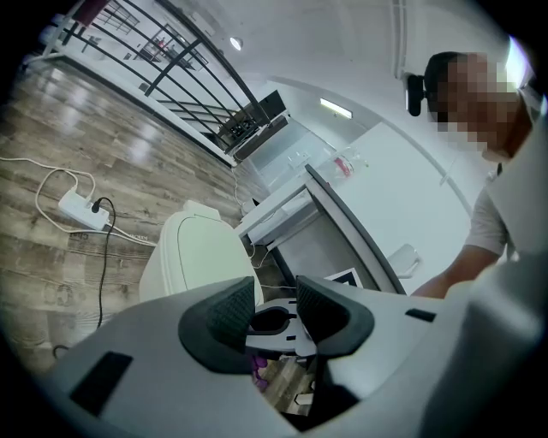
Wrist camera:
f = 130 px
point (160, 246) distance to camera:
19 cm
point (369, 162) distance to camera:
114 cm
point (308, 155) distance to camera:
377 cm
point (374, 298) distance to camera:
6 cm
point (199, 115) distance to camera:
231 cm
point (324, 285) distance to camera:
9 cm
